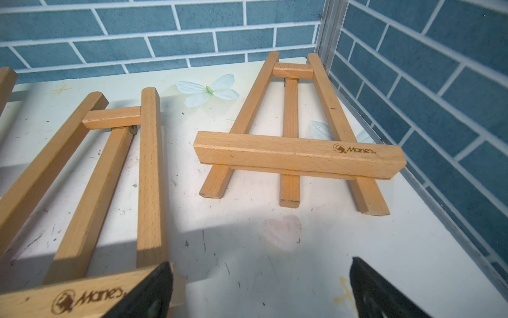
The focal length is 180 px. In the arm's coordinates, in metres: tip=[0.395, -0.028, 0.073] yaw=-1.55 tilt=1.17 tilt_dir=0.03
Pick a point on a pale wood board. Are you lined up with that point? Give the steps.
Pale wood board: at (69, 265)
Where the gripper would land if lowered vertically: (257, 287)
Gap right in the picture ≈ -0.149 m
Gap up in the picture ≈ 0.009 m
Picture right, in the arm's axes = (cos(yaw), sin(yaw)) = (cos(-1.55), sin(-1.55)) = (0.021, -1.000)
Picture up, in the arm's axes = (-sin(yaw), cos(yaw)) = (1.000, 0.021)
Move = gap right × picture right + gap up × picture up = -0.149 × (0.021, -1.000) + 0.009 × (1.000, 0.021) = (0.006, 0.149) m
New position = tip + move = (0.395, -0.028) + (0.006, 0.149) = (0.401, 0.121) m
Distance to move = √(0.006² + 0.149²) = 0.149 m
Lined up (within 0.02 m)? 0.149 ≥ 0.02, so no
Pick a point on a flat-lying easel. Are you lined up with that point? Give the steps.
Flat-lying easel: at (265, 154)
Where the gripper would land if lowered vertically: (257, 287)
Gap right in the picture ≈ 0.007 m
Gap up in the picture ≈ 0.094 m
Picture right, in the arm's axes = (cos(yaw), sin(yaw)) = (cos(-1.55), sin(-1.55)) = (0.021, -1.000)
Picture up, in the arm's axes = (-sin(yaw), cos(yaw)) = (1.000, 0.021)
Move = gap right × picture right + gap up × picture up = 0.007 × (0.021, -1.000) + 0.094 × (1.000, 0.021) = (0.094, -0.005) m
New position = tip + move = (0.395, -0.028) + (0.094, -0.005) = (0.489, -0.033) m
Distance to move = √(0.094² + (-0.005)²) = 0.094 m
Lined up (within 0.02 m)? 0.094 ≥ 0.02, so no
